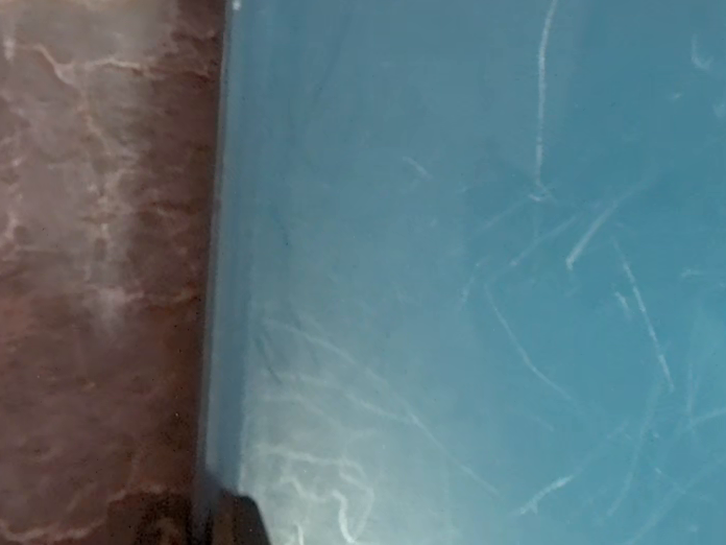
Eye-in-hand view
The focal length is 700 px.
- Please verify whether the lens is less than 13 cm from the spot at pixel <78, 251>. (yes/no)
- Yes.
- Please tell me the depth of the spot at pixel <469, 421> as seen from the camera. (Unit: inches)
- That's 4.6 in.
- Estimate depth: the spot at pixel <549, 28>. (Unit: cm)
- Approximately 11.6 cm.
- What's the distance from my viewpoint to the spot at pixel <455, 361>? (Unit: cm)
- Approximately 11.6 cm.
